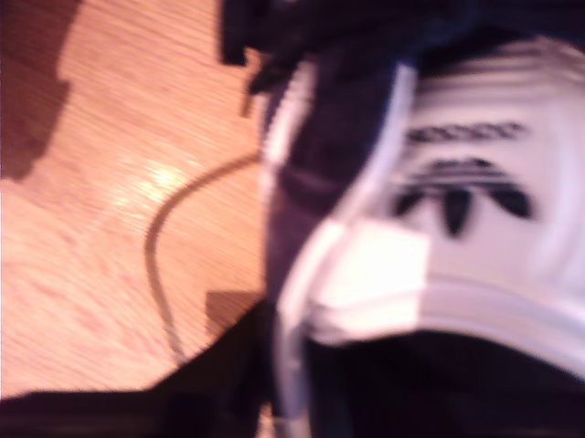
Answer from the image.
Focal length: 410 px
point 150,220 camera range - 15.9 cm.
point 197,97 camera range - 15.1 cm.
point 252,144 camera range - 15.3 cm.
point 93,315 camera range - 16.6 cm.
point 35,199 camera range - 15.9 cm.
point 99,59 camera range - 14.9 cm.
